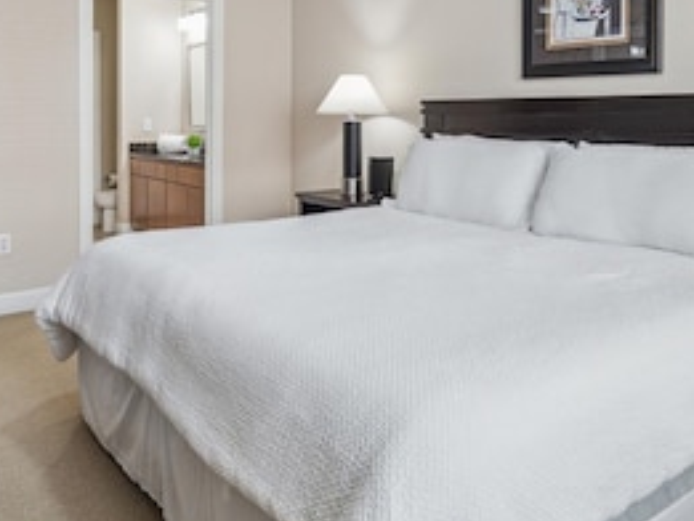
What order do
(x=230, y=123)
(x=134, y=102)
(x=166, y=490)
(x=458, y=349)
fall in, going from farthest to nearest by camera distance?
(x=134, y=102), (x=230, y=123), (x=166, y=490), (x=458, y=349)

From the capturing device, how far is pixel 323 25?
15.8ft

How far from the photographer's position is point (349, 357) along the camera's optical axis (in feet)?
4.76

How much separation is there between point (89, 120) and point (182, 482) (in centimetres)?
294

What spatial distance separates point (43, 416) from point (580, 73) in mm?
2820

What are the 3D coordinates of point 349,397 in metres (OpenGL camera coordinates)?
(0.00, -0.24, -1.35)

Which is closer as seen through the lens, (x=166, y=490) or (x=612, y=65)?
(x=166, y=490)

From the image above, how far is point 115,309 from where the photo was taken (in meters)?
2.22

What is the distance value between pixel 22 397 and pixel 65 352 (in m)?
0.63

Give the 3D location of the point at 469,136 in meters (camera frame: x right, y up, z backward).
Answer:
(0.63, 0.66, -3.56)

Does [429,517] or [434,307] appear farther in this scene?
[434,307]

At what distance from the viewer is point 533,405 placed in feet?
4.38

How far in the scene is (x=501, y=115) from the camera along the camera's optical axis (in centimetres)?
362

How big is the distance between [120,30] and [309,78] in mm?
2717

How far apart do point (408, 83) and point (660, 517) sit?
3072mm

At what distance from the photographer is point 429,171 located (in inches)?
135

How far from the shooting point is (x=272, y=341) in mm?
1580

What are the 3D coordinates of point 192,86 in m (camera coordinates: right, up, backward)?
(-1.60, 1.82, -6.92)

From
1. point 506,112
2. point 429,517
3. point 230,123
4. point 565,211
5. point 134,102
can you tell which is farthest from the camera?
point 134,102

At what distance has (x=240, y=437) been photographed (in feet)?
5.05

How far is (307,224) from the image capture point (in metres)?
2.98

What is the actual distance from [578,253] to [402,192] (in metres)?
1.27

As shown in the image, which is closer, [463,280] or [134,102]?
[463,280]
